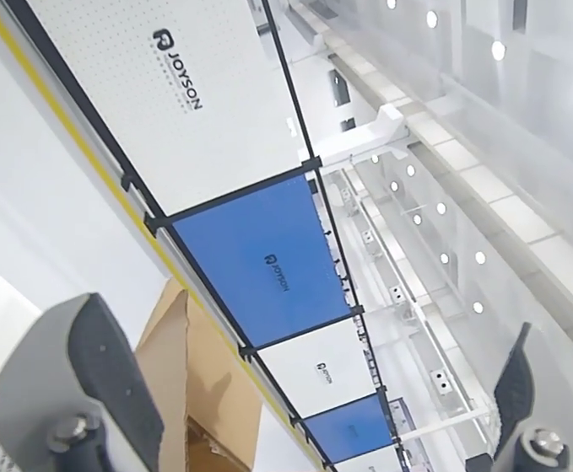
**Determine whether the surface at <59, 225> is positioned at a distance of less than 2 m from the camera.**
yes

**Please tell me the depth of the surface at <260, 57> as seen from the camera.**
Its depth is about 2.21 m.

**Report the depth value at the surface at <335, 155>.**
Close to 7.39 m.

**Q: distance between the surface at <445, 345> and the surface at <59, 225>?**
Roughly 6.44 m.

